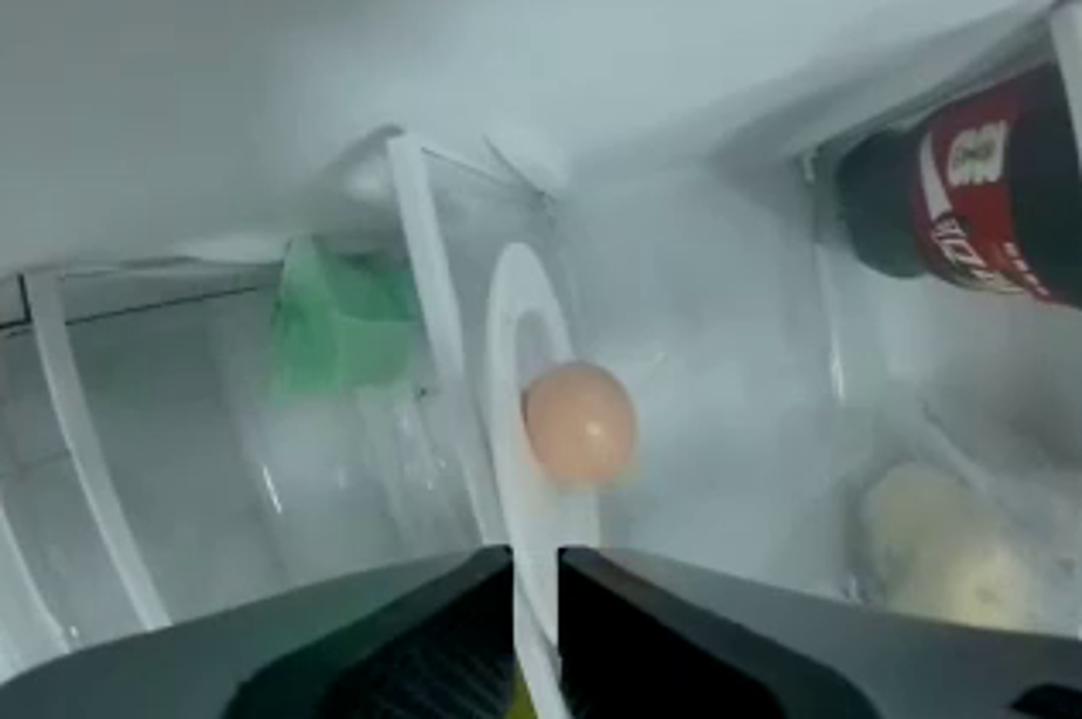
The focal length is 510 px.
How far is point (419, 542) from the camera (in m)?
0.433
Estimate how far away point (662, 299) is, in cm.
39.6
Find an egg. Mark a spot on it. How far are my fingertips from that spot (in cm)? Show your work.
Where the fingertips would meet: at (587, 531), depth: about 11.0 cm
Egg: at (576, 409), depth: about 15.4 cm
Ahead = object depth - fingertip depth = 15.4 - 11.0 = 4.4 cm
Right of the fingertips: about 0.0 cm
Down from the fingertips: about -1.8 cm
Straight-line distance = sqrt(ahead^2 + right^2 + down^2) = sqrt(4.4^2 + 0.0^2 + (-1.8)^2) = 4.8 cm
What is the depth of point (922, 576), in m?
0.292
